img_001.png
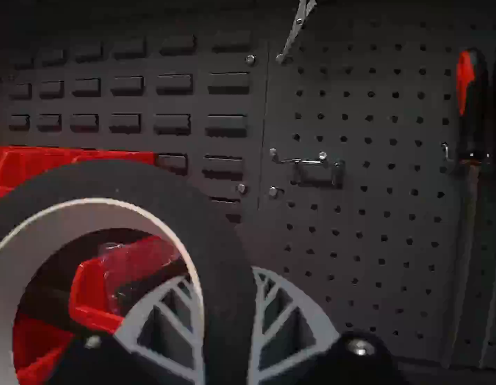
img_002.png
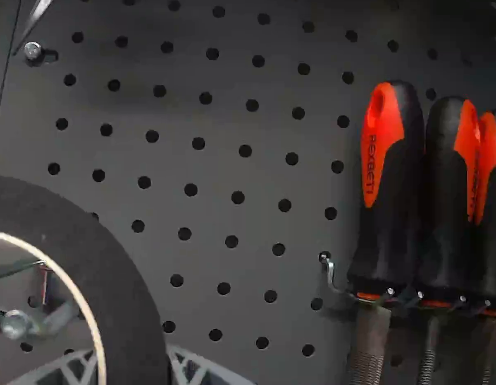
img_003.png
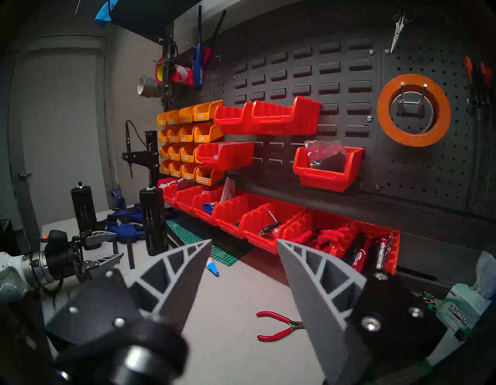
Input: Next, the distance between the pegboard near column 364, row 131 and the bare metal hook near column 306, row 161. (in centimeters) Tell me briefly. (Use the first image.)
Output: Looks like 6.9 centimetres.
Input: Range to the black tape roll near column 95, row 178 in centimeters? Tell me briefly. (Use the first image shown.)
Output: Depth: 11.1 centimetres.
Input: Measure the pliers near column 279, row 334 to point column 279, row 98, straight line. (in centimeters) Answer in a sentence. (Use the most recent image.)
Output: That's roughly 56.4 centimetres.
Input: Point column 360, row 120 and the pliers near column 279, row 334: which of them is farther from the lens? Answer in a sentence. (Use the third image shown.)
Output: Point column 360, row 120 is farther.
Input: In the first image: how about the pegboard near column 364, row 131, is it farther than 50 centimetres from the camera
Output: no
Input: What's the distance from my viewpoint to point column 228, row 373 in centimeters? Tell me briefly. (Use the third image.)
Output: 24.1 centimetres from the camera.
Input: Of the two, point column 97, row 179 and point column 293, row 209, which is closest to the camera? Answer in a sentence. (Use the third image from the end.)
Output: Point column 97, row 179 is closer to the camera.
